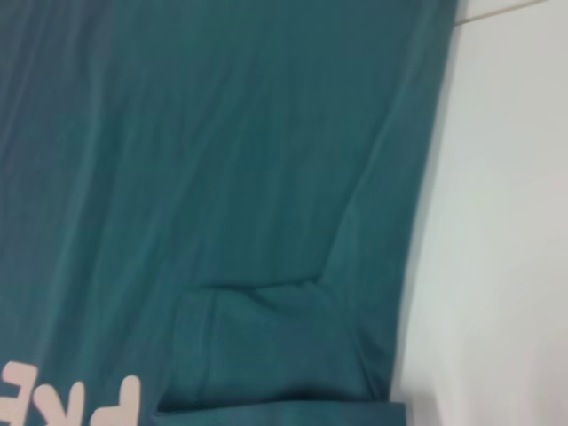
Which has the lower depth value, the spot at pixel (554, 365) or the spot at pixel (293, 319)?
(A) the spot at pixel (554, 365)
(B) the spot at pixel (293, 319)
A
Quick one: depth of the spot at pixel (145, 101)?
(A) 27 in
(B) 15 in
B
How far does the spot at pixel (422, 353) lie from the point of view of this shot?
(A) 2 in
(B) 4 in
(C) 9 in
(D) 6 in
C
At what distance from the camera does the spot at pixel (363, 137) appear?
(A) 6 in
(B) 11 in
B
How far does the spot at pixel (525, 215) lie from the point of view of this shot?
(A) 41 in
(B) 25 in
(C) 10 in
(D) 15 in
C
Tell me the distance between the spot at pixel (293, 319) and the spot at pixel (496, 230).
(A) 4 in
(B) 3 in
A
